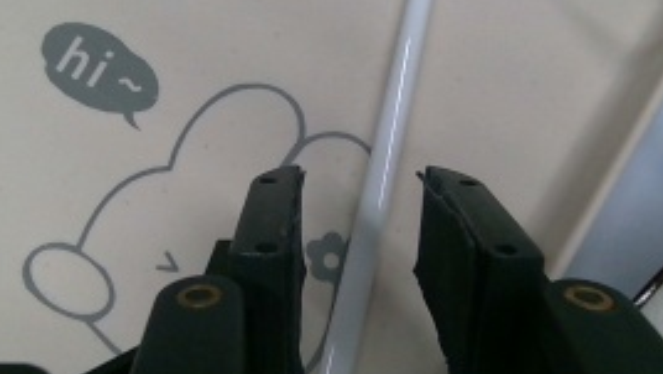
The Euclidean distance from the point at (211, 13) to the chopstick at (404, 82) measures 2 in.
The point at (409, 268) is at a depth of 5 in.
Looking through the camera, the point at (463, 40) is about 5 in away.
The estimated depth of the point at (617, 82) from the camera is 5 in.
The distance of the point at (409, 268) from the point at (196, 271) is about 2 in.
